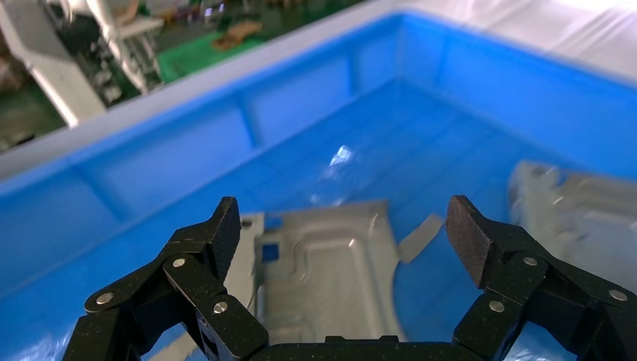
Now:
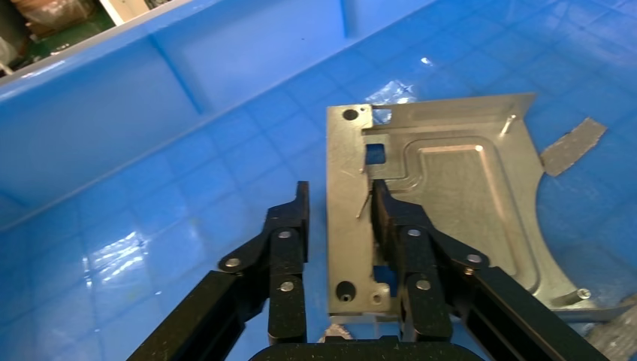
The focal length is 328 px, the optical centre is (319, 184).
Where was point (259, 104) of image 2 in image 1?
[177, 207]
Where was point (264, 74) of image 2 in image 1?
[181, 183]
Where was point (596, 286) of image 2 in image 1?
hidden
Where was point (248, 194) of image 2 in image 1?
hidden
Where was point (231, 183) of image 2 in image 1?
hidden
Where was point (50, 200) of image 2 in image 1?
out of view
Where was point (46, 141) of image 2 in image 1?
out of view
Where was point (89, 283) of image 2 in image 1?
out of view
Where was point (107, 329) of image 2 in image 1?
out of view
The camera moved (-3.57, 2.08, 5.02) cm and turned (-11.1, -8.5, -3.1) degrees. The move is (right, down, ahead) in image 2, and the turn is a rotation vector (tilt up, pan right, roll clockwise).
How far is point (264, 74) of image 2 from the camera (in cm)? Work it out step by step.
Match in image 1: (181, 183)
Lens distortion: small
Corrected for the turn = (181, 183) rotated by (11.1, 8.5, 3.1) degrees = (235, 114)
Disparity in y = 114 − 74 = 40 px
Pixels from centre = 114 − 184 = -70 px
Depth = (focal length × move down − pixels from centre × move ahead) / disparity = (328 × 2.08 − (-70) × 5.02) / 40 = (682.24 − (-351.4)) / 40 = 1033.64 / 40 = 25.8 cm
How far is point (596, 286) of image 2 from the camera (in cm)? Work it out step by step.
Match in image 1: hidden, so can't triangulate
Depth ≈ 15.2 cm
